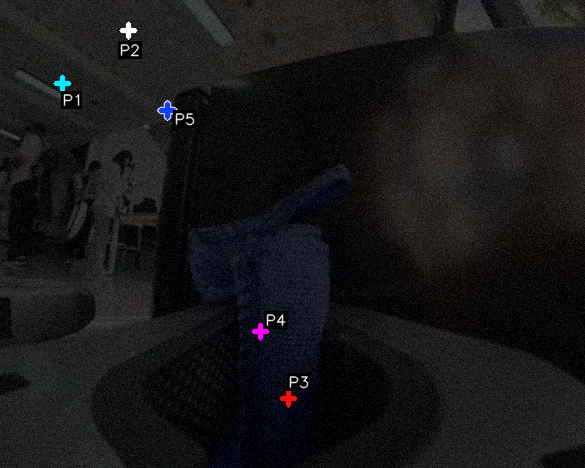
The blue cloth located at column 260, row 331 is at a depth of 0.3 ft.
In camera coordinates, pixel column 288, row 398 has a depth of 0.3 ft.
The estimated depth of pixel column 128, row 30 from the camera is 7.8 ft.
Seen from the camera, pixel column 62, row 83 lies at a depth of 10.4 ft.
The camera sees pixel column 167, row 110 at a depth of 14.0 ft.
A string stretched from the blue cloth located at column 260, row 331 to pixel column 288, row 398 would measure 0.1 ft.
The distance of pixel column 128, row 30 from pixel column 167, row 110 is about 6.3 ft.
